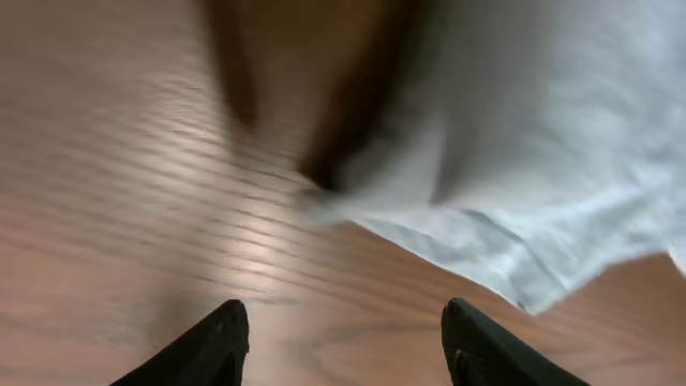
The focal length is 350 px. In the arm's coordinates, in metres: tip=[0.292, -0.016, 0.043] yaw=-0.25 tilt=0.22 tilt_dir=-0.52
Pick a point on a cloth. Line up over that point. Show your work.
Cloth: pixel (516, 176)
Going straight down, the gripper lands at: (315, 207)
Error right in the image ≈ 0.090 m
Error up in the image ≈ 0.007 m
Image right, in the arm's axes = (cos(yaw), sin(yaw)) = (cos(-0.25), sin(-0.25)) = (0.969, -0.247)
Image up, in the arm's axes = (-sin(yaw), cos(yaw)) = (0.247, 0.969)
Move = error right * image right + error up * image up = 0.090 * (0.969, -0.247) + 0.007 * (0.247, 0.969) = (0.089, -0.015) m
New position = tip + move = (0.292, -0.016) + (0.089, -0.015) = (0.381, -0.031) m
Length of the move = sqrt(0.089^2 + (-0.015)^2) = 0.090 m
Already lined up (within 0.02 m)? 0.090 >= 0.02, so no
